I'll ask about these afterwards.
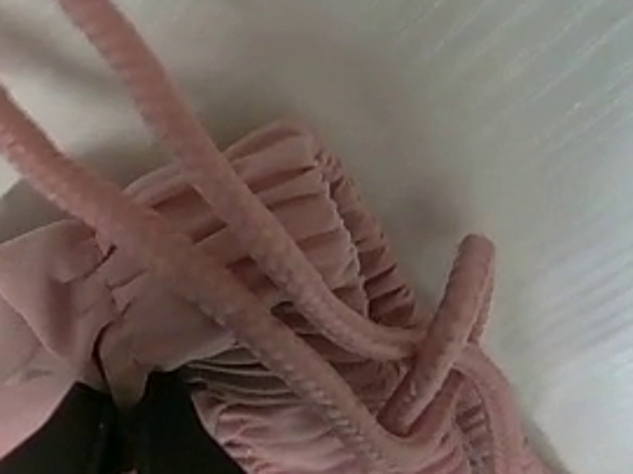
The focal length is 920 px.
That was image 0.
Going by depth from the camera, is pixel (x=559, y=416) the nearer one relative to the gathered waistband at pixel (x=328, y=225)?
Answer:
Nope.
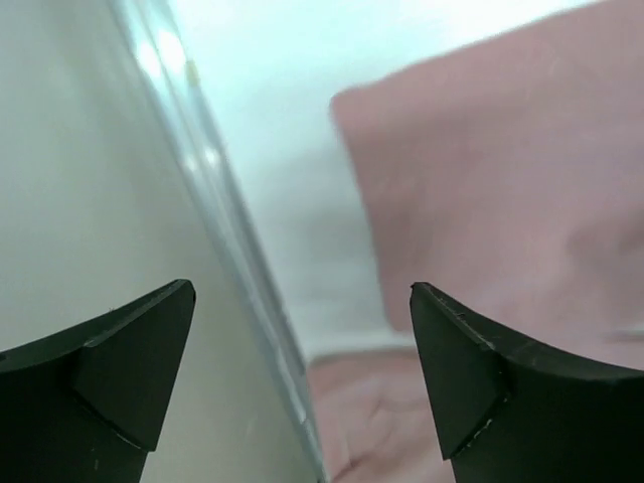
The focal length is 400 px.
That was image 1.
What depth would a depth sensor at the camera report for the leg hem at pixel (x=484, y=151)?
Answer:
Measured from the camera, the leg hem at pixel (x=484, y=151) is 24.1 cm away.
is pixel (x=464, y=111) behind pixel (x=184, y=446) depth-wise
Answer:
Nope.
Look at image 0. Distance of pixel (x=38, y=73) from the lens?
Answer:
The distance between the lens and pixel (x=38, y=73) is 11.0 cm.
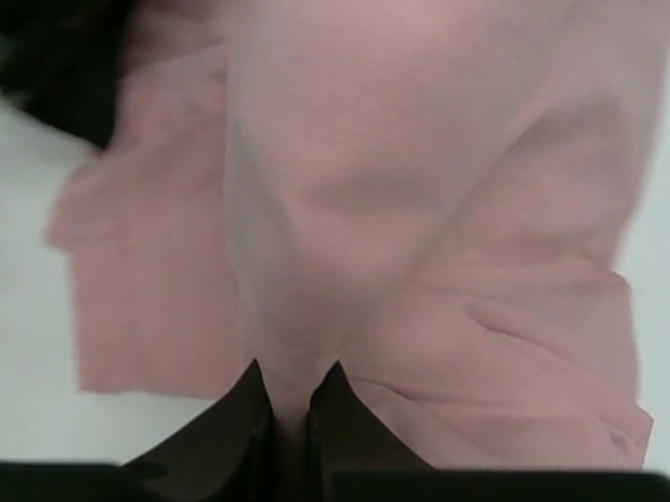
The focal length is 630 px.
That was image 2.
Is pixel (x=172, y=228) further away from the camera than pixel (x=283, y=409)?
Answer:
Yep.
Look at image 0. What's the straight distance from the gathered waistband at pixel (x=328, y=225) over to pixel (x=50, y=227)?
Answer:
A straight line from the gathered waistband at pixel (x=328, y=225) to pixel (x=50, y=227) would be 3.8 cm long.
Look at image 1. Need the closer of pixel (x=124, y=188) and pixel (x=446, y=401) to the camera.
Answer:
Comparing how far pixel (x=124, y=188) and pixel (x=446, y=401) are from the camera, the nearer is pixel (x=446, y=401).
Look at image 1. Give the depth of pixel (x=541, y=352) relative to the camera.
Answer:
Pixel (x=541, y=352) is at a depth of 8.0 cm.
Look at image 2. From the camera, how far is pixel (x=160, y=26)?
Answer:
The depth of pixel (x=160, y=26) is 37.5 cm.
